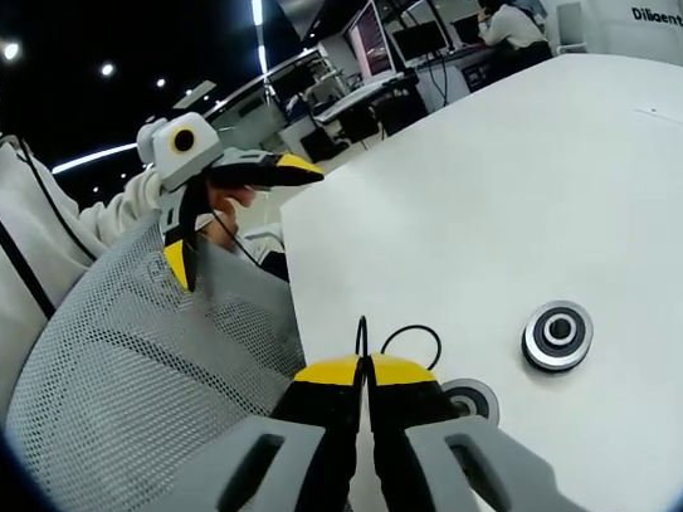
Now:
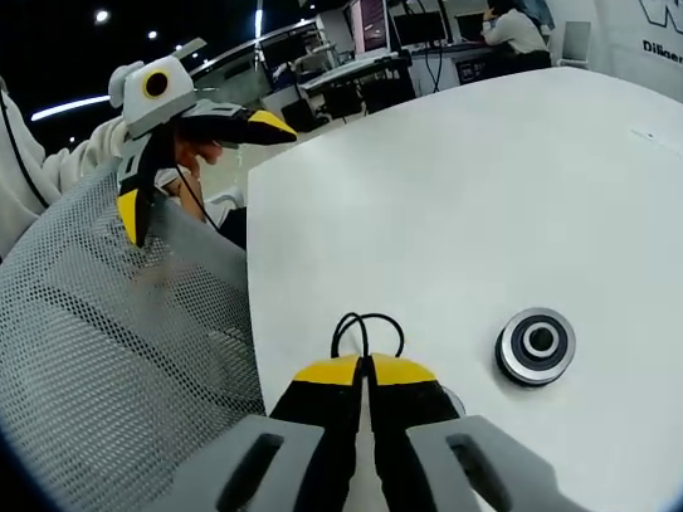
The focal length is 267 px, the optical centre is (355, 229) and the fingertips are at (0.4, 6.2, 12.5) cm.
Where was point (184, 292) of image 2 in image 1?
[237, 325]
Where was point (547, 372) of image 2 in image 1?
[567, 358]
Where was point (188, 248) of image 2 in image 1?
[234, 286]
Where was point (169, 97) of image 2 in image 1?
[197, 151]
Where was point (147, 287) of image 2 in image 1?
[203, 324]
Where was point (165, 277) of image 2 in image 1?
[218, 313]
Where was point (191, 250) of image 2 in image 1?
[238, 288]
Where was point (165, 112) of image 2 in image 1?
[196, 165]
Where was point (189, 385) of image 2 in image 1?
[249, 406]
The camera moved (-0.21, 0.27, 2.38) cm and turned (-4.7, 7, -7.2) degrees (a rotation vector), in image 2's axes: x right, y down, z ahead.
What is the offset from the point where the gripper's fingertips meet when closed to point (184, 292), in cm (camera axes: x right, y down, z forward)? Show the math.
Match in image 1: (237, 325)
Lens distortion: too large to triangulate
Depth ≈ 18.4 cm
Right of the camera ≈ -14.2 cm
Down from the camera ≈ 5.2 cm
From the fingertips = (right, down, depth) − fingertips = (-14.2, 5.2, 18.4) − (0.4, 6.2, 12.5) = (-14.6, -1.0, 5.9) cm
If I closed now, would that point be between the fingertips? no
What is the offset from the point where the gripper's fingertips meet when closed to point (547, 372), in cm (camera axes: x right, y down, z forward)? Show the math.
Match in image 1: (567, 358)
Lens distortion: noticeable, but triangulation still works here
Corrected for the turn = (567, 358) rotated by (4.7, -7, 7.2) degrees = (498, 344)
Parallax in x = 498 − 547 = -49 px
Pixels from centre = 498 − 355 = 143 px
Depth = (focal length × move right − pixels from centre × move ahead) ÷ parallax = (267 × (-0.21) − 143 × 2.38) ÷ (-49) = (-56.07 − 340.34) ÷ (-49) = -396.41 ÷ (-49) = 8.1 cm
Right of the camera ≈ 8.3 cm
Down from the camera ≈ 6.2 cm
From the fingertips = (right, down, depth) − fingertips = (8.3, 6.2, 8.1) − (0.4, 6.2, 12.5) = (7.9, 0.0, -4.4) cm
If I closed now, would that point be between the fingertips? no
